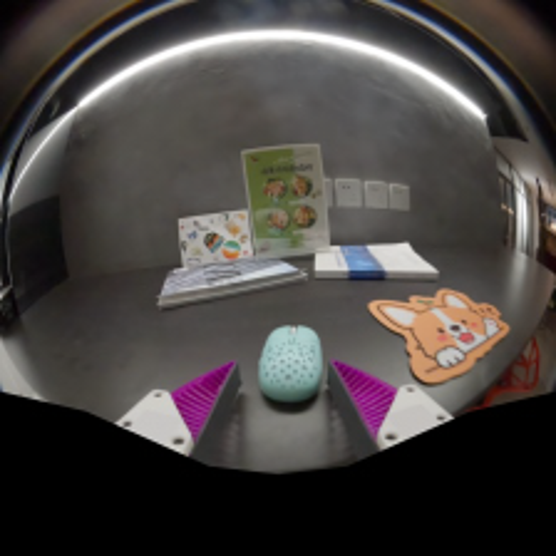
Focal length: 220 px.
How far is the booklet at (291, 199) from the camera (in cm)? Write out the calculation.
True size: about 20.2 cm
Endpoints: (250, 205), (324, 196)
Apparent size = sqrt((324 - 250)^2 + (205 - 196)^2) = 75 px
Depth = focal length * true size / apparent size = 220 * 20.2 / 75 = 59.3 cm
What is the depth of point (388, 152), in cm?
58.9
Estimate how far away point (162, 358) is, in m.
0.227
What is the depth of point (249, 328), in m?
0.293
